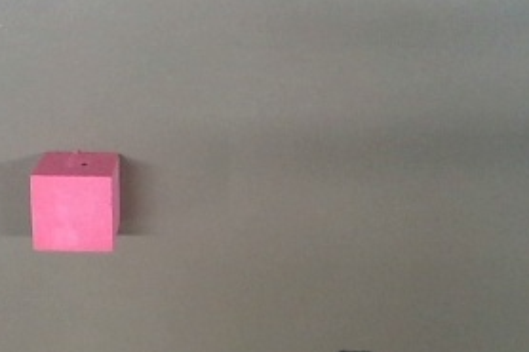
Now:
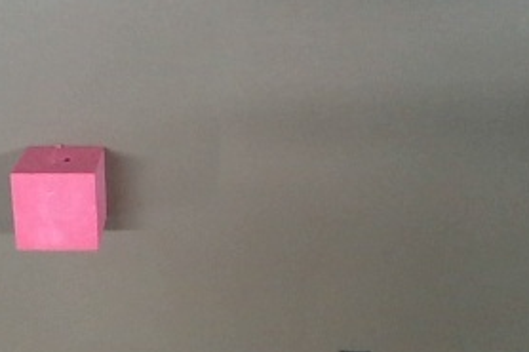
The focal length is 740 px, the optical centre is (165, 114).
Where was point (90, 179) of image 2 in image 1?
[106, 183]
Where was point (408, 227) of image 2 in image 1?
[411, 236]
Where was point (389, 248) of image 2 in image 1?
[392, 257]
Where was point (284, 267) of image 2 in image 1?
[291, 274]
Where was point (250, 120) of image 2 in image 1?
[260, 130]
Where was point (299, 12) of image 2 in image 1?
[309, 27]
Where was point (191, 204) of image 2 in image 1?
[202, 210]
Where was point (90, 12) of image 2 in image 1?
[109, 23]
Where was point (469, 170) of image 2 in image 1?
[470, 182]
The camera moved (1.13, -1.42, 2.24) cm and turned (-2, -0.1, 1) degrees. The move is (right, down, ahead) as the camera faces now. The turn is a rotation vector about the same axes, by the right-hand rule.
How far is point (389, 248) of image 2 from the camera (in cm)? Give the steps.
In image 1: (392, 257)
Lens distortion: small
With the camera's turn undone = (392, 257) rotated by (2, 0.1, -1) degrees = (394, 226)
Parallax in y = 226 - 248 = -22 px
Pixels from centre = 226 - 114 = 112 px
Depth = (focal length · move down - pixels from centre · move ahead) / parallax = (740 · (-1.42) - 112 · 2.24) / (-22) = (-1050.8 - 250.88) / (-22) = -1301.68 / (-22) = 59.2 cm
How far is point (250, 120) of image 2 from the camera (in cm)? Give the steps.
In image 1: (260, 130)
Lens distortion: small
With the camera's turn undone = (260, 130) rotated by (2, 0.1, -1) degrees = (261, 102)
Parallax in y = 102 - 120 = -18 px
Pixels from centre = 102 - 114 = -12 px
Depth = (focal length · move down - pixels from centre · move ahead) / parallax = (740 · (-1.42) - (-12) · 2.24) / (-18) = (-1050.8 - (-26.88)) / (-18) = -1023.92 / (-18) = 56.9 cm
